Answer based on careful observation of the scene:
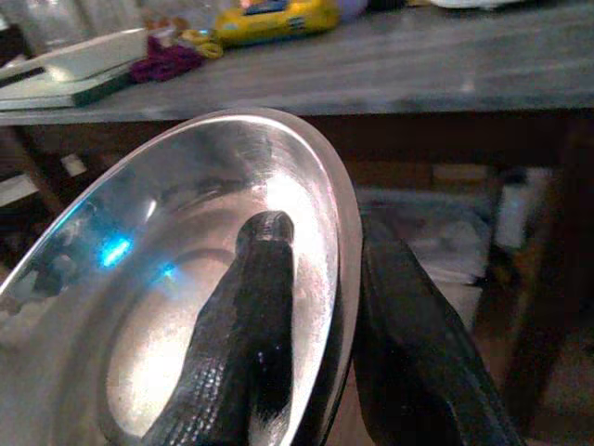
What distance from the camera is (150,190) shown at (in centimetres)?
17.7

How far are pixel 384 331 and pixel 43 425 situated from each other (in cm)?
14.4

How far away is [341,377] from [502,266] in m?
0.843

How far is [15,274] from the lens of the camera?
6.47 inches

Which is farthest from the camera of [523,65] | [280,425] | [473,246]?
[473,246]

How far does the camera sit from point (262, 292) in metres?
0.066

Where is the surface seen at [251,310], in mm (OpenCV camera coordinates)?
(-8, 15, 63)

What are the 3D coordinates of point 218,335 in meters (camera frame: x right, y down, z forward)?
(-0.013, 0.019, 0.061)

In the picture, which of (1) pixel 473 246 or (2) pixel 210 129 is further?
(1) pixel 473 246

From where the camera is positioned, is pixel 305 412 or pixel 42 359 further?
pixel 42 359

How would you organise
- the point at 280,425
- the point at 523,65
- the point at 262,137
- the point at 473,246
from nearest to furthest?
1. the point at 280,425
2. the point at 262,137
3. the point at 523,65
4. the point at 473,246

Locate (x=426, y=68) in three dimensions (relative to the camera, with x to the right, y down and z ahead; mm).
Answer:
(156, -183, 462)

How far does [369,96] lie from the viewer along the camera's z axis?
424mm

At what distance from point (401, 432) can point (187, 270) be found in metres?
0.123

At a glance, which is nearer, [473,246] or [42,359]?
[42,359]

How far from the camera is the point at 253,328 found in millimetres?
60

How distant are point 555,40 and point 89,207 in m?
0.521

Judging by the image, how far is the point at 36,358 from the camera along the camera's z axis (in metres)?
0.155

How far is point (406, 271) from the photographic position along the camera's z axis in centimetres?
6.8

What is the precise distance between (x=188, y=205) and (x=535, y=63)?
0.407m

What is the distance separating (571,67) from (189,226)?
40.3 centimetres

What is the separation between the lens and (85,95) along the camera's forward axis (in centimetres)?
65.3

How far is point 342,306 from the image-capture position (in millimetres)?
70
